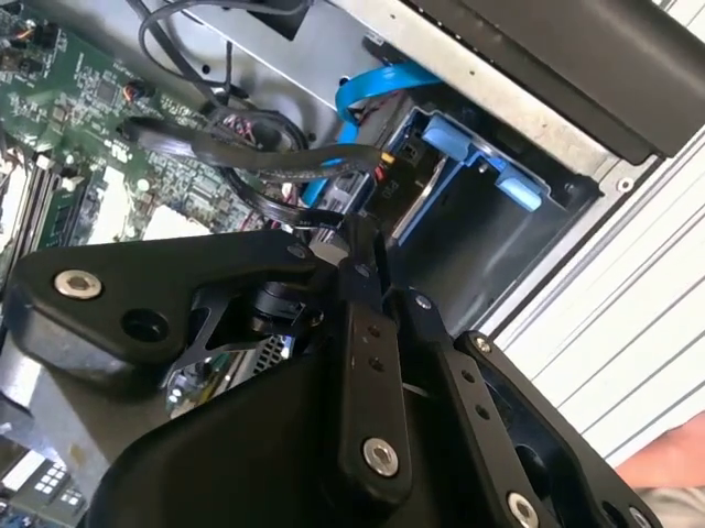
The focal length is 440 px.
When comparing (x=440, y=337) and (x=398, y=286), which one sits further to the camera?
(x=398, y=286)

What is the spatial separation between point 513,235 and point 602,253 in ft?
0.568

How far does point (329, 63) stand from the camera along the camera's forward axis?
195mm

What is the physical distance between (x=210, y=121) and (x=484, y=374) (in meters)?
0.245

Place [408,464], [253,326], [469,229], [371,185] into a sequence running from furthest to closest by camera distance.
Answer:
[469,229] → [371,185] → [253,326] → [408,464]

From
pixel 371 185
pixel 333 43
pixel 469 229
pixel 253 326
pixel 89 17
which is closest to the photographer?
pixel 253 326

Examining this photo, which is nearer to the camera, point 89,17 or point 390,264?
point 390,264

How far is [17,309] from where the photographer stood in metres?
0.066

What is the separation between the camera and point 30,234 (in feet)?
1.070

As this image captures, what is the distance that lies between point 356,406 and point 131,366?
3.6 cm

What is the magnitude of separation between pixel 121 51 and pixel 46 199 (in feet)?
0.383

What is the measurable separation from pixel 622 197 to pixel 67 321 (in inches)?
6.05

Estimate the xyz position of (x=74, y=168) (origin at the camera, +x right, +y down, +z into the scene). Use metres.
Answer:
(-0.199, -0.067, 0.311)

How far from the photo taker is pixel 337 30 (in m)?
0.188

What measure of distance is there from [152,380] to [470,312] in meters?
0.145

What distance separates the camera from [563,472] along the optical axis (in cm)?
9.1

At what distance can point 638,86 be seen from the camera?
0.126 m

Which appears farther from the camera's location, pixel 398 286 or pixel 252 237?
pixel 398 286

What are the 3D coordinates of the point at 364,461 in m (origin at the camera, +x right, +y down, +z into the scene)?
(0.002, 0.030, 0.065)

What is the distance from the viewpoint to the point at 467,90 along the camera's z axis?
131mm

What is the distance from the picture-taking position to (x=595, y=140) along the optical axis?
13.4 cm

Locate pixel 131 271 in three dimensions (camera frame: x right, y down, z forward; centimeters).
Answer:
(-4.1, 0.2, 8.1)

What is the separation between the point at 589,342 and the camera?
13.93 inches
